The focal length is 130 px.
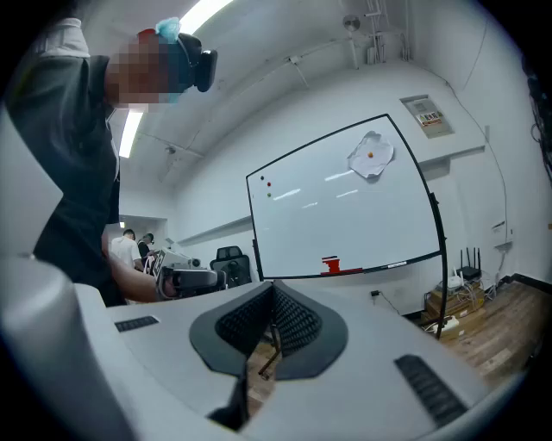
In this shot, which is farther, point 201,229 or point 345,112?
point 201,229

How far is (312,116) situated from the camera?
4.176 feet

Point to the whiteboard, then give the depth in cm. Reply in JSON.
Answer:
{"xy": [345, 207], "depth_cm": 72.9}

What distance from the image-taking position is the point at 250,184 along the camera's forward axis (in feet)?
3.701

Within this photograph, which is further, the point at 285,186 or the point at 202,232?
the point at 202,232

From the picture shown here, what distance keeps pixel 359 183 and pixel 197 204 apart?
2.602 meters

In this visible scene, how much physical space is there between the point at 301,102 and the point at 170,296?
2.099 meters

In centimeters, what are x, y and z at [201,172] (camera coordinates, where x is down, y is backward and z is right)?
(-95.4, -234.1, -152.8)

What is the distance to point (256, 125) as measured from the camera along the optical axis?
169.0 centimetres

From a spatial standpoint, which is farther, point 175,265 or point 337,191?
point 337,191

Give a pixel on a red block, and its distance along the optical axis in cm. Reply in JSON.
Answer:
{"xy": [332, 265], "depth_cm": 75.0}

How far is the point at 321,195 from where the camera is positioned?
2.649 feet

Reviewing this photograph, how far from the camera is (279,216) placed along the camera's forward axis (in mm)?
958

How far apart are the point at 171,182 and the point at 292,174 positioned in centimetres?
350.7

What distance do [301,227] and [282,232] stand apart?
0.489ft

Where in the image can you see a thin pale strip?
[398,263]

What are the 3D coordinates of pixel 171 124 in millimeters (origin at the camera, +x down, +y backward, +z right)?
(-1480, -1415, -1639)

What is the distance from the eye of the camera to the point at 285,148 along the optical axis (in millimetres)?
1429

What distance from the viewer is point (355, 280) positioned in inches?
43.76

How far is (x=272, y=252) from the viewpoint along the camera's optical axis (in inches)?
38.59
